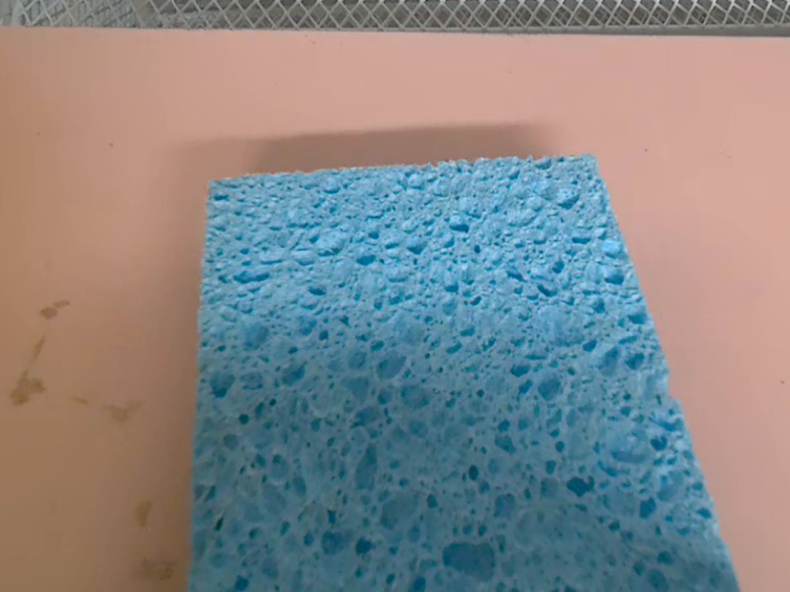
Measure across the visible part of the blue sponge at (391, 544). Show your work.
Physical size ≈ 6.8 cm
Edges: (192, 544), (724, 544)
Size in the image = 724 - 192 = 532 px
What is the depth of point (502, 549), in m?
0.09
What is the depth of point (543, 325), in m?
0.11
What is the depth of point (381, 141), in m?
0.16
